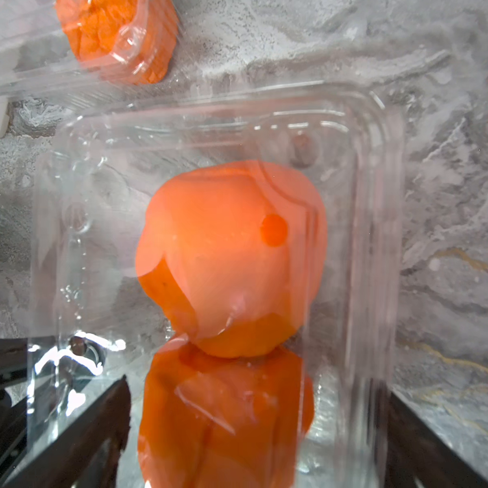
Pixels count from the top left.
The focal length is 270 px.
forward gap from fingertips along the approach axis to the orange located at (233, 245) (m): 0.024
forward gap from fingertips along the approach axis to the container located at (322, 134) (m): 0.091
Image-frame vertical shift to point the jaws at the container located at (322, 134): up
